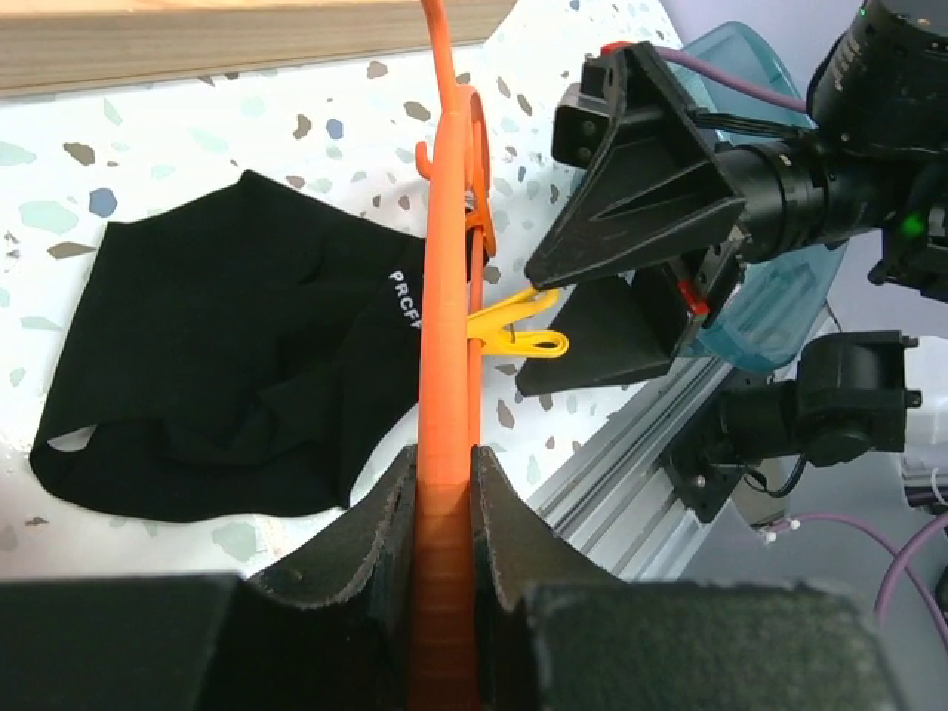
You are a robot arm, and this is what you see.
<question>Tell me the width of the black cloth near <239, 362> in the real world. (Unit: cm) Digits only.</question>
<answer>16.6</answer>
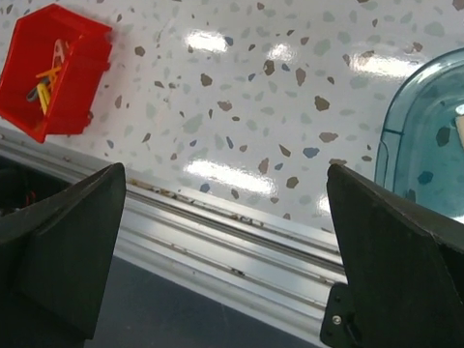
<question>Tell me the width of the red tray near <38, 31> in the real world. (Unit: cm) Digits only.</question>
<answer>13.0</answer>
